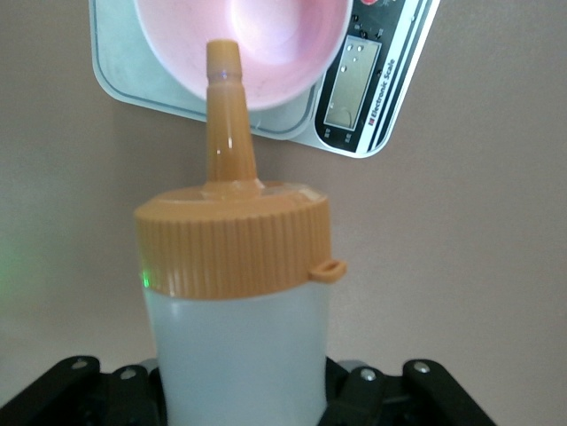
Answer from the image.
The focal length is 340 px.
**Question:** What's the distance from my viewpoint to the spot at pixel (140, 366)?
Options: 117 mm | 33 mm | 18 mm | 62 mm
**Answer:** 117 mm

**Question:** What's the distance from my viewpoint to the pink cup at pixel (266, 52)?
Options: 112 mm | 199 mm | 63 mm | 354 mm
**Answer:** 199 mm

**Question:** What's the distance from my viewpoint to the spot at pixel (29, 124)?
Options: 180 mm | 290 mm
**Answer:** 290 mm

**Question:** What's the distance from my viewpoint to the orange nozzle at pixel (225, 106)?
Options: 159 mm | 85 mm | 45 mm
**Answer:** 159 mm

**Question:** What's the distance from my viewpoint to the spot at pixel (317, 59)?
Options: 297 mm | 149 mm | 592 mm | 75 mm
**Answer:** 149 mm

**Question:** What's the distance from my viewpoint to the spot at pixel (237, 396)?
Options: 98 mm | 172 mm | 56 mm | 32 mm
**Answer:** 98 mm

